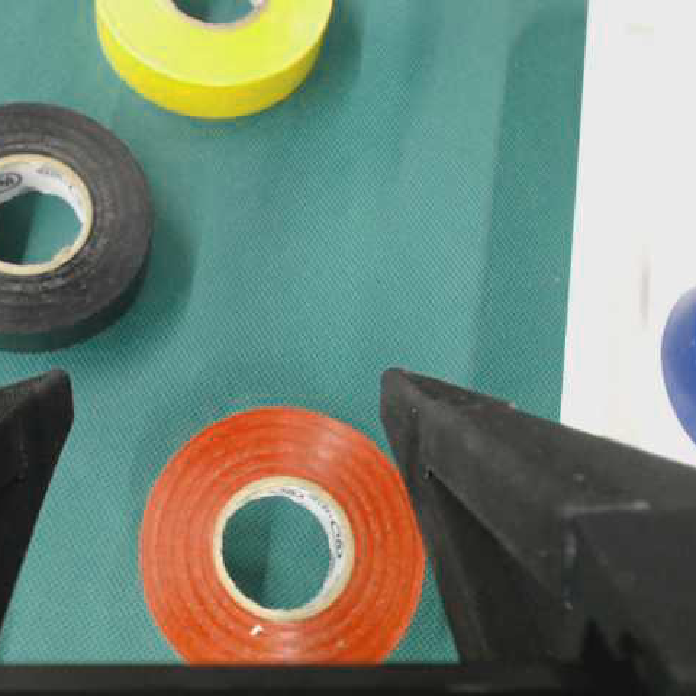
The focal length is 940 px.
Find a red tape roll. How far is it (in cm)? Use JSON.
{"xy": [299, 456], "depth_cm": 24.5}
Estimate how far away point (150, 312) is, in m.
0.271
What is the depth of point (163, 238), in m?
0.278
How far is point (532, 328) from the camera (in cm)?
28.1
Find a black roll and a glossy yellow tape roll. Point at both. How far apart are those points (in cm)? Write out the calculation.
Black roll: at (2, 152), depth: about 26.2 cm
Glossy yellow tape roll: at (199, 68), depth: about 27.5 cm
Gap in the image plane: about 6.1 cm
Depth gap = 27.5 - 26.2 = 1.3 cm
Total distance = sqrt(gap in the image plane^2 + depth gap^2) = sqrt(6.1^2 + 1.3^2) = 6.2 cm
